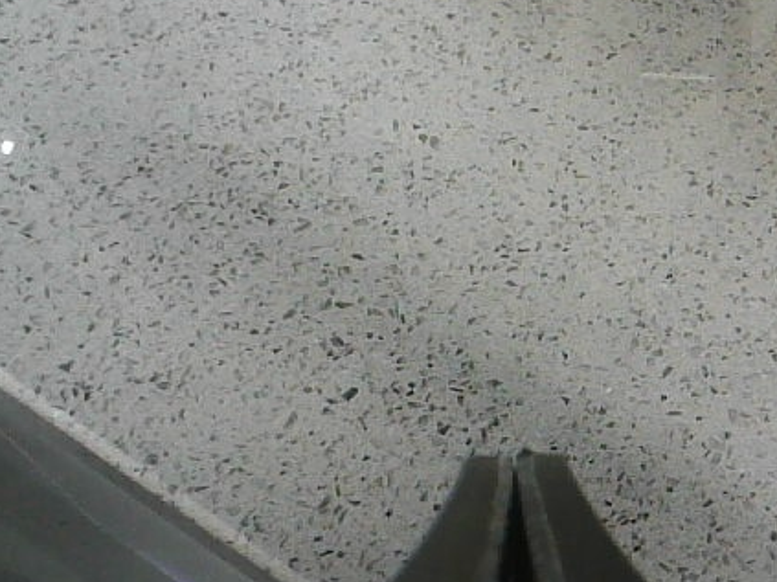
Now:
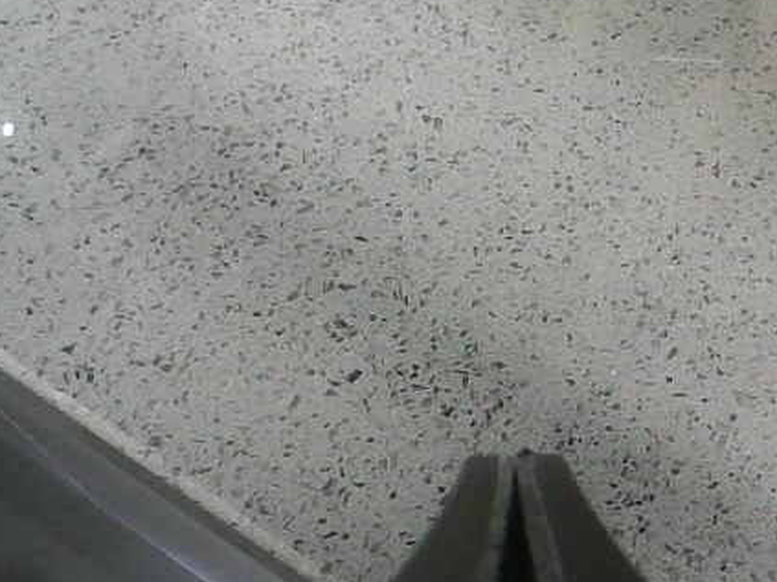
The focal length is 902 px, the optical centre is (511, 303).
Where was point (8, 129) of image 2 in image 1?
[7, 147]
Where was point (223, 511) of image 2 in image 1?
[219, 529]
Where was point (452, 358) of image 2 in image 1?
[448, 376]
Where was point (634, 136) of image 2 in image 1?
[629, 156]
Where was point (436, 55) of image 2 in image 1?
[433, 75]
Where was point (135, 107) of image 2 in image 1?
[134, 125]
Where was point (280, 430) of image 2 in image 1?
[276, 448]
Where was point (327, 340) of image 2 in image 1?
[324, 358]
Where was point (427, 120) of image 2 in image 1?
[423, 139]
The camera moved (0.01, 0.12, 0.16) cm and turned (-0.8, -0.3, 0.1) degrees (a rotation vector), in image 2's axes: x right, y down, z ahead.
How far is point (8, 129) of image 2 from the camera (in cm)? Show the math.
In image 1: (7, 147)
Lens distortion: small
Corrected for the turn = (7, 147) rotated by (0.8, 0.3, -0.1) degrees = (12, 135)
Disparity in y = 135 − 129 = 6 px, too small to triangulate
Depth ≈ 24.0 cm
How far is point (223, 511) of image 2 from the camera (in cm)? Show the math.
In image 1: (219, 529)
Lens distortion: small
Corrected for the turn = (219, 529) rotated by (0.8, 0.3, -0.1) degrees = (226, 516)
Disparity in y = 516 − 511 = 5 px, too small to triangulate
Depth ≈ 20.5 cm
